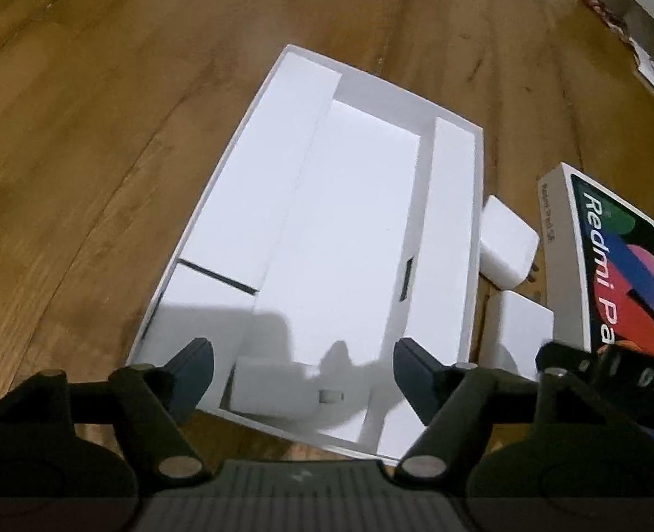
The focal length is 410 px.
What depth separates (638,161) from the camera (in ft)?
1.621

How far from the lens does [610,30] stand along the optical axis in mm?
789

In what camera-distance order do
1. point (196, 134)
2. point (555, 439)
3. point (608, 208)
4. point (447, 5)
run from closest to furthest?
point (555, 439) < point (196, 134) < point (608, 208) < point (447, 5)

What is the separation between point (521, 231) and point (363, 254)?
0.128m

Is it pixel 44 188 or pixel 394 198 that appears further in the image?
pixel 394 198

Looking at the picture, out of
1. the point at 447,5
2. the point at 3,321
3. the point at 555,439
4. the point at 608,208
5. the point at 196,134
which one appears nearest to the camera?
the point at 555,439

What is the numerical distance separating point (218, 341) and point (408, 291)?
4.57 inches

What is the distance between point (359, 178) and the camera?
29.3 centimetres

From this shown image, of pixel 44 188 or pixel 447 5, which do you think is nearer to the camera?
pixel 44 188

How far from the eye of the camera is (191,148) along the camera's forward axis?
26.5 cm

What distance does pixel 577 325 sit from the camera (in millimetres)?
270

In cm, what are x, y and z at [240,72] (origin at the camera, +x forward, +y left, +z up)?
(30.5, 6.9, 15.7)

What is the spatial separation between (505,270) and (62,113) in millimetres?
343

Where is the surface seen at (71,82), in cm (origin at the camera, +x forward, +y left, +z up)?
(25.5, 19.8, 14.4)

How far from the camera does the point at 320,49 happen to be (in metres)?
0.345

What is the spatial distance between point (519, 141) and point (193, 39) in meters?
0.331

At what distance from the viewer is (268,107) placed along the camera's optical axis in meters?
0.258

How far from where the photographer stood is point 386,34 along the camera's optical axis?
38.7cm

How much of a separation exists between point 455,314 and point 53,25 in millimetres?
413

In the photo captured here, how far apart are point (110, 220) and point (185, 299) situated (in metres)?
0.083

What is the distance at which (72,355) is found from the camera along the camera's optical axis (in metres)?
0.193

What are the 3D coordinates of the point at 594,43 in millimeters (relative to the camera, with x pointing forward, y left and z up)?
(665, -595, 478)

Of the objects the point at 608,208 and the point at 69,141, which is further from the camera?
the point at 608,208
